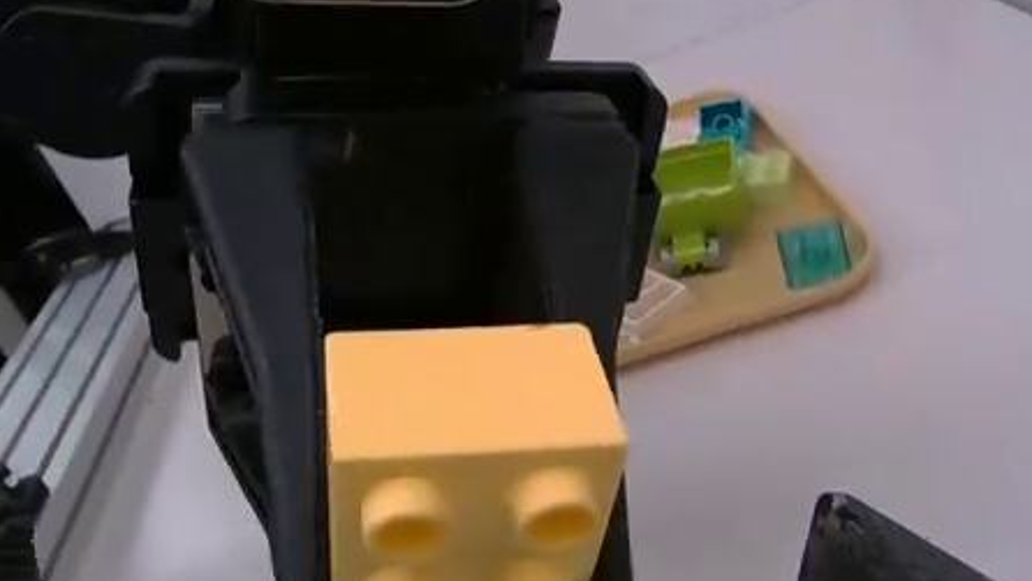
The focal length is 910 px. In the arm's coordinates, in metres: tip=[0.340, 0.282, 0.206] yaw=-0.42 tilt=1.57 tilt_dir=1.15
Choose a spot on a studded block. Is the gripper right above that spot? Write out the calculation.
Studded block: pixel (475, 473)
Where the gripper would land: (416, 549)
Gap right in the image ≈ 0.008 m
Gap up in the image ≈ 0.004 m
Image right, in the arm's axes = (cos(yaw), sin(yaw)) = (cos(-0.42), sin(-0.42)) = (0.913, -0.408)
Image up, in the arm's axes = (-sin(yaw), cos(yaw)) = (0.408, 0.913)
Move = gap right * image right + gap up * image up = 0.008 * (0.913, -0.408) + 0.004 * (0.408, 0.913) = (0.009, 0.000) m
Target = tip + move = (0.340, 0.282) + (0.009, 0.000) = (0.349, 0.282) m
Distance to move = sqrt(0.009^2 + 0.000^2) = 0.009 m
Lined up (within 0.02 m)? 0.009 < 0.02, so yes
